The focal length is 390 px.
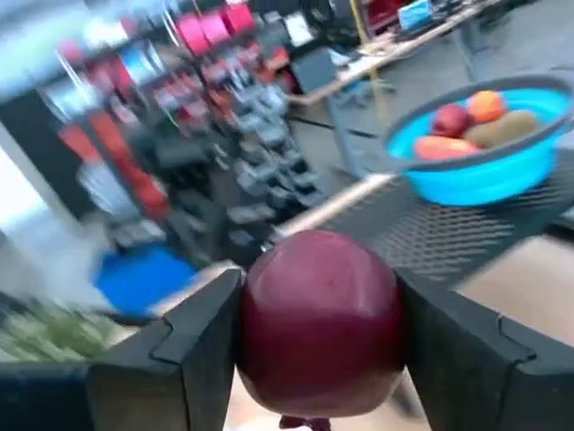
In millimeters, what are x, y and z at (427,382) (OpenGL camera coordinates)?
(31, -36, -84)

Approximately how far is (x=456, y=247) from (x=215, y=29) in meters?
1.925

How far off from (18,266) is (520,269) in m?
4.233

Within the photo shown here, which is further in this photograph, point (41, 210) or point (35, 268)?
point (41, 210)

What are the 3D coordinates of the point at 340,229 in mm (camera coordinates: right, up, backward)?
(66, -17, -490)

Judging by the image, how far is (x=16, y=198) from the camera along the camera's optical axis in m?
3.929

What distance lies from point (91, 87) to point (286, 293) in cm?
260.9

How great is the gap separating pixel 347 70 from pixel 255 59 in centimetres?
55.9

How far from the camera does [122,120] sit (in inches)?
87.93

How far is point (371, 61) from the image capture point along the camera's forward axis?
2.239 metres

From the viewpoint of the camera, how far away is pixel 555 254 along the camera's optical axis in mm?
495

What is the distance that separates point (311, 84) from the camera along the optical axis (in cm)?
217.1

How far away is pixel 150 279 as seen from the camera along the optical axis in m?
2.121

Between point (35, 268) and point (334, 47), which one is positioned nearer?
point (334, 47)

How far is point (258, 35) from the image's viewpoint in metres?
2.062

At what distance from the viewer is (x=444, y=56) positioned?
3941 millimetres

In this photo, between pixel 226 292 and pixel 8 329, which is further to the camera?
pixel 8 329
